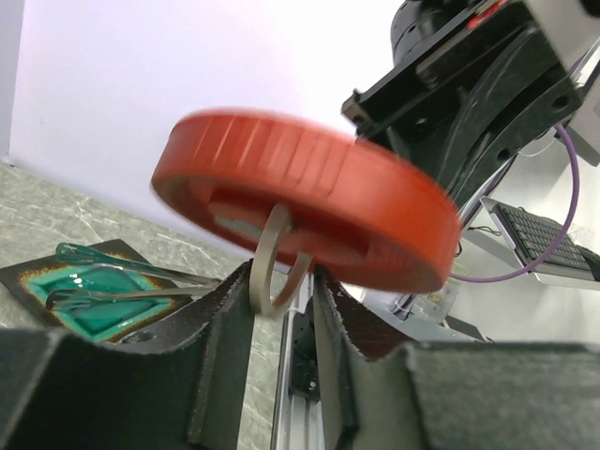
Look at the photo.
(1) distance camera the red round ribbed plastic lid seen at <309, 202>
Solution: 9 cm
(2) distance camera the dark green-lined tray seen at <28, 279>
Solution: 53 cm
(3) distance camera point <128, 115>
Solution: 79 cm
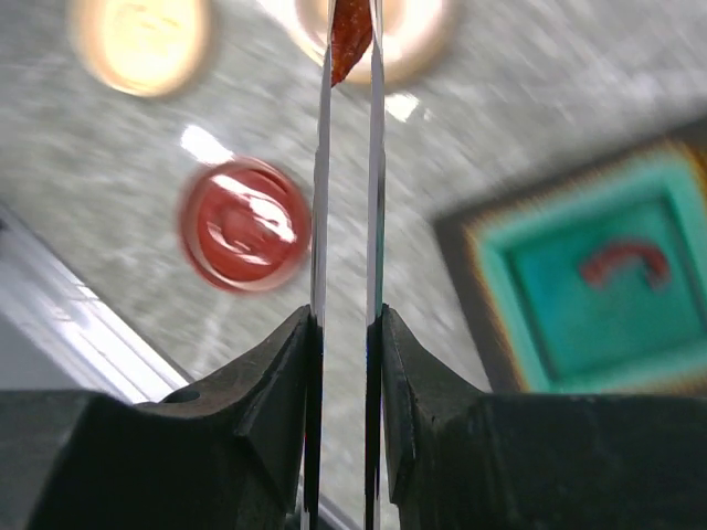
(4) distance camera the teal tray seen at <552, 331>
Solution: 34 cm
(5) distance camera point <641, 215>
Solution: 31 cm
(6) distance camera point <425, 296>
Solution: 36 cm
